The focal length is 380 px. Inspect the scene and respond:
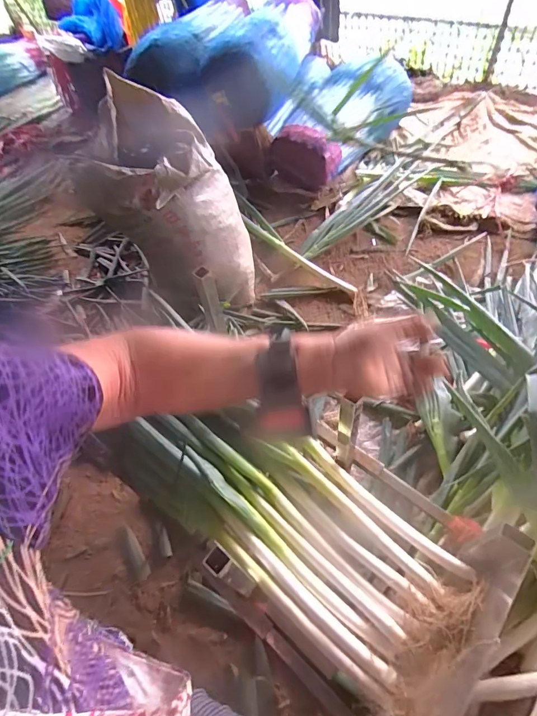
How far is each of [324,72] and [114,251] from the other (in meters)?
1.242

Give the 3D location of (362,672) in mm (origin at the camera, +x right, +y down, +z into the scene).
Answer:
(129, 432, 528)

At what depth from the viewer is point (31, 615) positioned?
7.78 inches

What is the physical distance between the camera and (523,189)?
130.5cm

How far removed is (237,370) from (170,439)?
16.11 inches

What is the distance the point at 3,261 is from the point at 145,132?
71.8 centimetres

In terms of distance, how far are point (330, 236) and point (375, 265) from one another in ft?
0.599

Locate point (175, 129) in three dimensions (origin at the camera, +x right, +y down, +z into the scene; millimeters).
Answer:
(-245, -605, 1017)

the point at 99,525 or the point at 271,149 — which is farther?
the point at 271,149

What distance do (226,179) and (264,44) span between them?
524mm

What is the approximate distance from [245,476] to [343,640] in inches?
11.05

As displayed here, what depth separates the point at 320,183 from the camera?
1.393m

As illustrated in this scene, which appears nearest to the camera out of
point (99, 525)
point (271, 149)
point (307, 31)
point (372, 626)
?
point (372, 626)

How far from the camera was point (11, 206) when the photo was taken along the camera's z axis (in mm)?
1833

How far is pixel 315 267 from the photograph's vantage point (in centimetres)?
124.9

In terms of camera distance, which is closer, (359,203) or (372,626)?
(372,626)

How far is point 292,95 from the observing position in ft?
4.305

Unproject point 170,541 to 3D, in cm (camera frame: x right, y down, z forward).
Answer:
(-21.2, 39.9, 83.4)

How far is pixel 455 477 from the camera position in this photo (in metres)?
0.751

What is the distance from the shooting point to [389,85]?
1.403 meters

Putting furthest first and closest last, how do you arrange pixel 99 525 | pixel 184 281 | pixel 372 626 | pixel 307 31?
pixel 307 31 > pixel 184 281 > pixel 99 525 > pixel 372 626

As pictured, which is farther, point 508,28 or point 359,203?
point 508,28

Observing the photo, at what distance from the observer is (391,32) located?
63.61 inches
